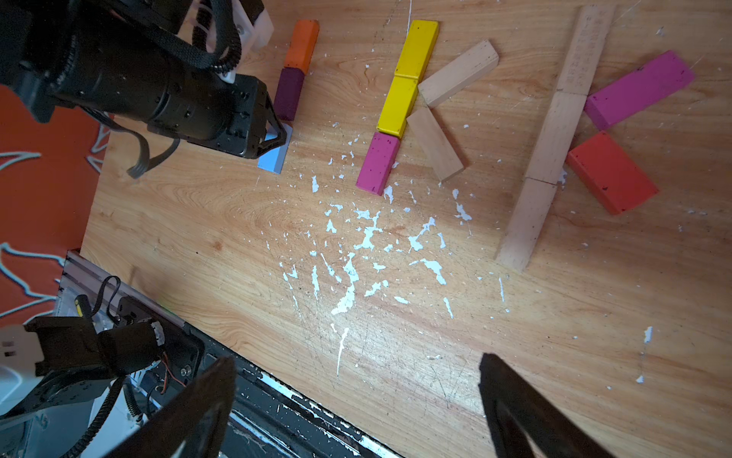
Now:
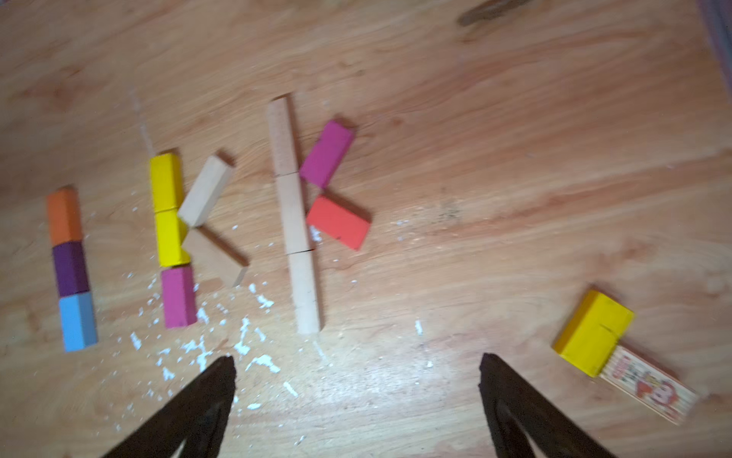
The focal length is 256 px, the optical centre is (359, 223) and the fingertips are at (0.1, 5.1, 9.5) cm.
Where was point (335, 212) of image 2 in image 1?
[616, 159]
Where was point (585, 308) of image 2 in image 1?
out of view
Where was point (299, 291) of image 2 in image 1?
[521, 221]
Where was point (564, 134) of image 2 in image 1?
out of view
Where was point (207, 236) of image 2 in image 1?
[437, 121]
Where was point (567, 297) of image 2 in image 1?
out of view
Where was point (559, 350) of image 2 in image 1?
out of view
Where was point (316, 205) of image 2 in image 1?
[590, 141]
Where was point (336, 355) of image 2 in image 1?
[519, 305]
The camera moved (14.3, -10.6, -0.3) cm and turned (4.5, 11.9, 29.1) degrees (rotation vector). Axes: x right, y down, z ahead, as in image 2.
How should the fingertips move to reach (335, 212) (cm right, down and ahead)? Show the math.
In image 1: (616, 159)
Lens distortion: small
Corrected for the turn = (616, 159) rotated by (-4.5, -11.9, -29.1) degrees = (478, 102)
Parallax in x = 478 - 335 = 143 px
Pixels from centre = 478 - 359 = 119 px
Depth = (focal length * move right - pixels from centre * move ahead) / parallax = (256 * 14.3 - 119 * (-0.3)) / 143 = (3660.8 - (-35.7)) / 143 = 3696.5 / 143 = 25.8 cm
Right of the camera = (x - centre x) * depth / focal length = (335 - 359) * 25.8 / 256 = -2.4 cm
Down from the camera = (y - centre y) * depth / focal length = (212 - 223) * 25.8 / 256 = -1.1 cm
Offset = (right, down, depth) - fingertips = (-2.4, -1.1, 25.8) - (0.1, 5.1, 9.5) = (-2.5, -6.2, 16.3) cm
Between the fingers? no
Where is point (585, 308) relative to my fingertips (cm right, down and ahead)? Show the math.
In image 1: out of view, so can't triangulate
Depth: about 21.7 cm
Right of the camera: about 19.2 cm
Down from the camera: about 6.7 cm
Offset = (right, down, depth) - fingertips = (19.2, 6.7, 21.7) - (0.1, 5.1, 9.5) = (19.1, 1.6, 12.2) cm
Between the fingers? no
